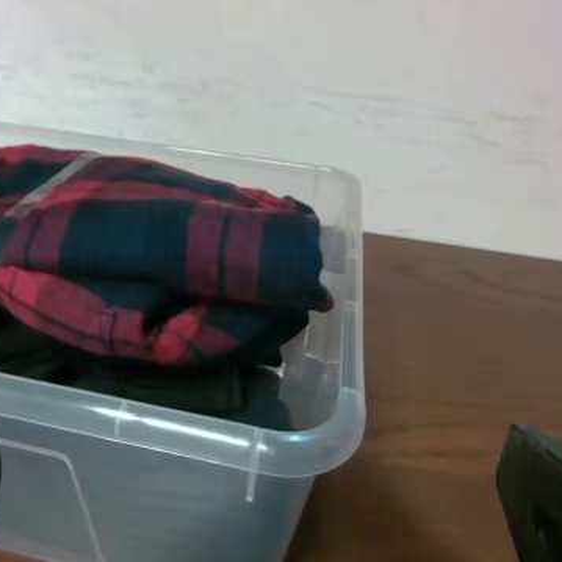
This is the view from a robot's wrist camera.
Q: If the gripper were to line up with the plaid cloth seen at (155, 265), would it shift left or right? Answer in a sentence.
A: To grasp the plaid cloth seen at (155, 265), the jaws have to slide left.
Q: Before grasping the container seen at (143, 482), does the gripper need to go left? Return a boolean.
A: True
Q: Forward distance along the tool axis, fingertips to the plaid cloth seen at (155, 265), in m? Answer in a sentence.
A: The gripper's remaining advance to be level with the plaid cloth seen at (155, 265) is 0.115 meters.
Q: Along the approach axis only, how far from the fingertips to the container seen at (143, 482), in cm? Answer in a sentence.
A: To be level with the container seen at (143, 482), the gripper must still advance 7.1 centimeters.
